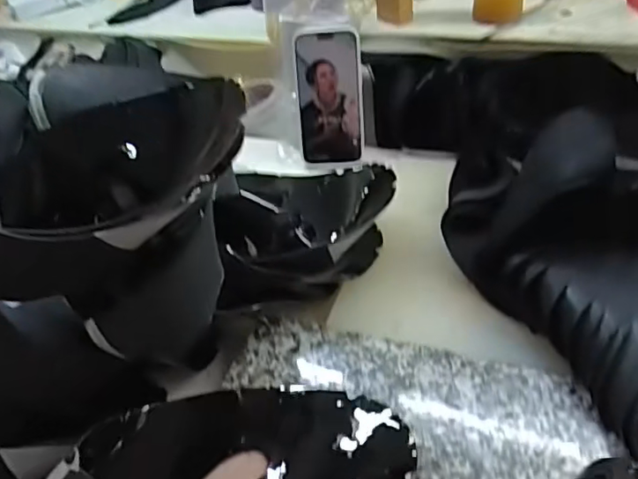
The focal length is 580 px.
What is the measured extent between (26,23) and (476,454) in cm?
114.1

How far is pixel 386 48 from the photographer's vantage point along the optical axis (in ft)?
2.59

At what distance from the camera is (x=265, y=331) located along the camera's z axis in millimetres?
521

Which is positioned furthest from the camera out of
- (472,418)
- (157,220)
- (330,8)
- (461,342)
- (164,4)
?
(164,4)

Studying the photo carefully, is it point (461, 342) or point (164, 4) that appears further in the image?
point (164, 4)

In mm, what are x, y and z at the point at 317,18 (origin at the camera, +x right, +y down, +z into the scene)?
(-2, -267, 700)

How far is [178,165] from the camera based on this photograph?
0.42 m

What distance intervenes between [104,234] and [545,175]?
33.7 cm

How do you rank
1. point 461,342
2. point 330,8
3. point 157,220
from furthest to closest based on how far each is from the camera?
point 330,8
point 461,342
point 157,220

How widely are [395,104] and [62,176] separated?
0.43 meters

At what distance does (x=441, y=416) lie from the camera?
43.7 cm

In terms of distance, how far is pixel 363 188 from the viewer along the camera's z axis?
55.3 cm

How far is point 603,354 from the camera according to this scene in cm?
41.6

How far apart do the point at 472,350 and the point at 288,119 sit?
43.6 centimetres

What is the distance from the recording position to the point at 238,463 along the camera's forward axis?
425mm

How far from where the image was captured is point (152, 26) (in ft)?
3.22

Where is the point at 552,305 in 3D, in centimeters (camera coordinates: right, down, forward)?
(18.1, 5.1, 45.2)

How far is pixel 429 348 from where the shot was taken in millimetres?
486

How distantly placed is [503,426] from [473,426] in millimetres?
21

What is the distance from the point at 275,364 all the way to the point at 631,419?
0.882 ft

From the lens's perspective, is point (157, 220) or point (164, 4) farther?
point (164, 4)

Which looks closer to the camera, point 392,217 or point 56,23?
point 392,217

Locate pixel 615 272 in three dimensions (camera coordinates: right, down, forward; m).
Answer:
(0.234, 0.026, 0.458)
